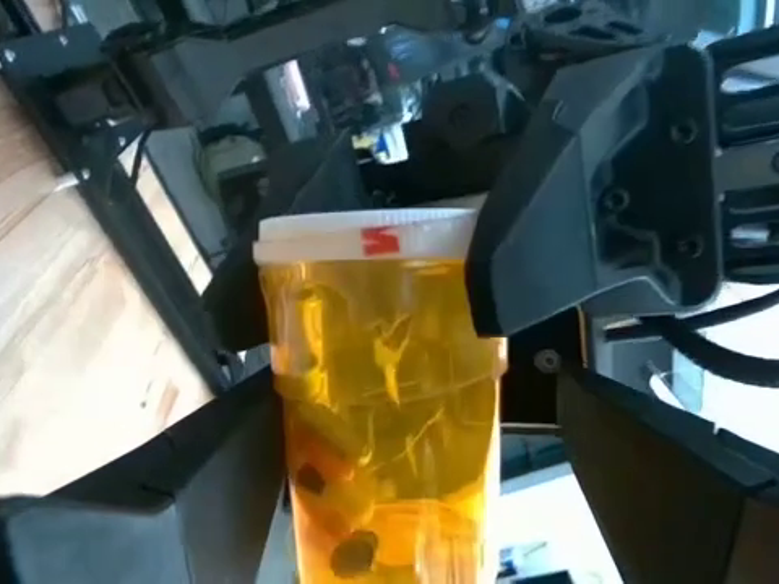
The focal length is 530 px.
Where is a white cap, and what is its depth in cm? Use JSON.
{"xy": [390, 234], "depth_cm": 8.1}
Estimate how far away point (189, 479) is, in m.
0.062
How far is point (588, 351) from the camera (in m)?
0.166
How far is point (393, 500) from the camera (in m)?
0.089
